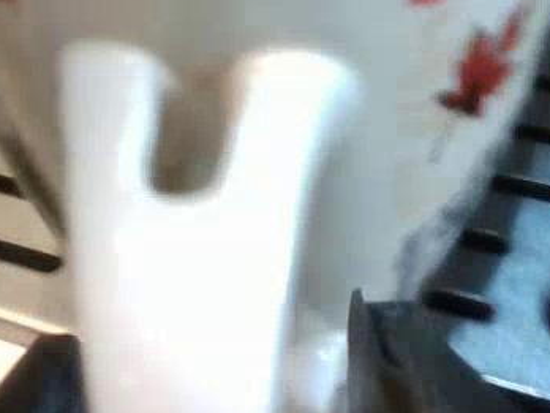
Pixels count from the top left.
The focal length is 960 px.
Tell me if the spot at pixel (522, 132) is nearer to the camera than 360 mm. (Y/N) Y.
Tell me if the spot at pixel (51, 385) is nearer to the camera than 200 mm. (Y/N) Y.
Tell me if the spot at pixel (19, 383) is nearer to the camera than 200 mm. (Y/N) Y.
Tell me if the spot at pixel (511, 279) is nearer to the camera than 90 mm. (Y/N) N.
Tell me if the spot at pixel (462, 396) is nearer to the camera than 200 mm. (Y/N) Y.
Tell me if the spot at pixel (541, 366) is nearer to the camera than 400 mm. (Y/N) Y.
